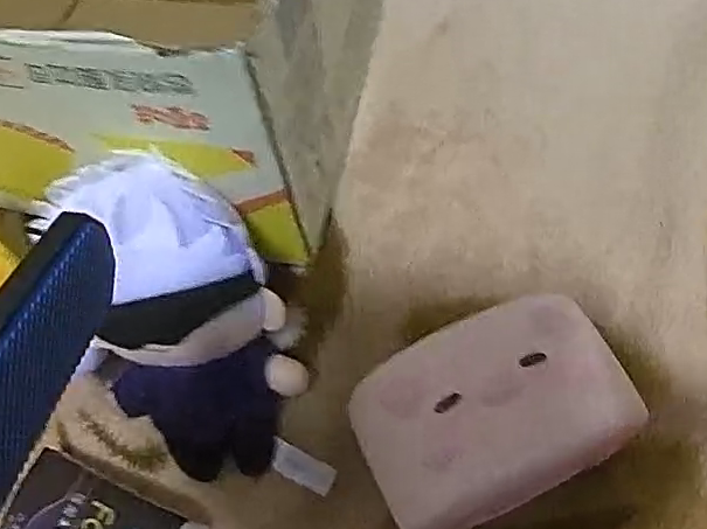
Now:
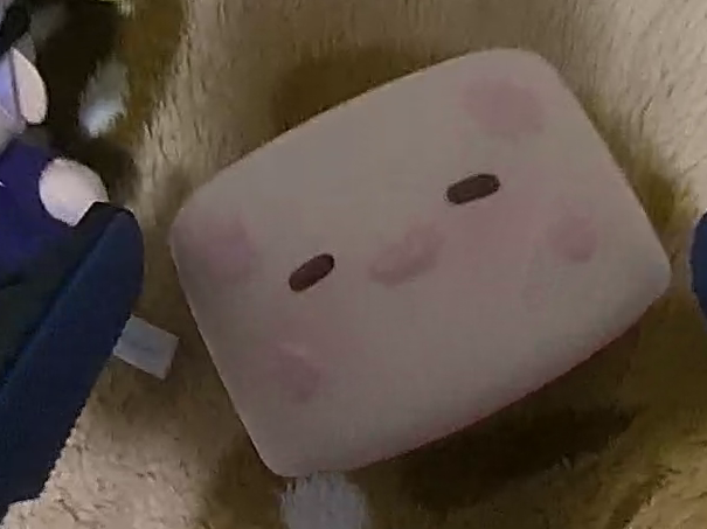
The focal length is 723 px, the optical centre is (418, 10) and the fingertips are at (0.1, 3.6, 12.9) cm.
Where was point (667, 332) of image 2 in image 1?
[656, 463]
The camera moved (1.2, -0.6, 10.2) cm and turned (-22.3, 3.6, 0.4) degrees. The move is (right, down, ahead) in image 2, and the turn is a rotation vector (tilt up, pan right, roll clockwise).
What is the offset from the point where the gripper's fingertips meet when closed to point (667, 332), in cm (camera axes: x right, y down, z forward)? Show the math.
In image 1: (656, 463)
Lens distortion: too large to triangulate
Depth ≈ 13.6 cm
Right of the camera ≈ 5.3 cm
Down from the camera ≈ 6.8 cm
Offset = (right, down, depth) - fingertips = (5.3, 6.8, 13.6) - (0.1, 3.6, 12.9) = (5.2, 3.2, 0.7) cm
Between the fingers? no
